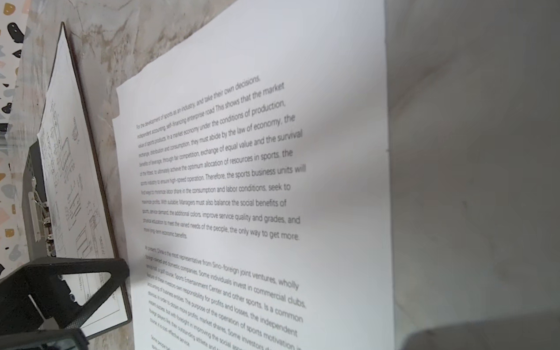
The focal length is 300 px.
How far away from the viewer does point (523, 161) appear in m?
0.08

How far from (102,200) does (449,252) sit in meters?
0.27

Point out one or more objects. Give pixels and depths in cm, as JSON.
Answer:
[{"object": "text sheet", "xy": [266, 212], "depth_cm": 13.1}, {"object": "diagram sheet", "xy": [69, 176], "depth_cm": 32.9}, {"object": "metal clip", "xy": [41, 212], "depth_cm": 39.1}]

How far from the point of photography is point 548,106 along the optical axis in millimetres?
76

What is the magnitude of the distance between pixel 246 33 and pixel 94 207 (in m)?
0.23

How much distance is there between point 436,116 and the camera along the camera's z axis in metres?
0.09

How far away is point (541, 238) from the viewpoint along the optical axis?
76mm

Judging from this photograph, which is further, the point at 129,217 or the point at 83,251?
the point at 83,251

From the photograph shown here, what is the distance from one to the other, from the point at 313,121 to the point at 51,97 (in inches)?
15.72

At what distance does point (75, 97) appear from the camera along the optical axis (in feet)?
0.97

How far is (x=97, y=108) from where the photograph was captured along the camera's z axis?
0.868 feet

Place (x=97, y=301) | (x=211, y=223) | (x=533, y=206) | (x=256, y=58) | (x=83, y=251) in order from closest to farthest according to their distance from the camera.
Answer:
(x=533, y=206) → (x=256, y=58) → (x=211, y=223) → (x=97, y=301) → (x=83, y=251)

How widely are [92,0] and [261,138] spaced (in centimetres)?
24.7

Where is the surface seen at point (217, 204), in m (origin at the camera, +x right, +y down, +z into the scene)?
(-0.034, 0.015, 0.154)

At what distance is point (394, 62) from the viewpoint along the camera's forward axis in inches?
3.85

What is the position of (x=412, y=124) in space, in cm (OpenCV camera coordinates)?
(3.9, -1.4, 9.4)

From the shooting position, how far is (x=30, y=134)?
1.593 ft

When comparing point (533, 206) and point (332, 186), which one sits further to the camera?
point (332, 186)
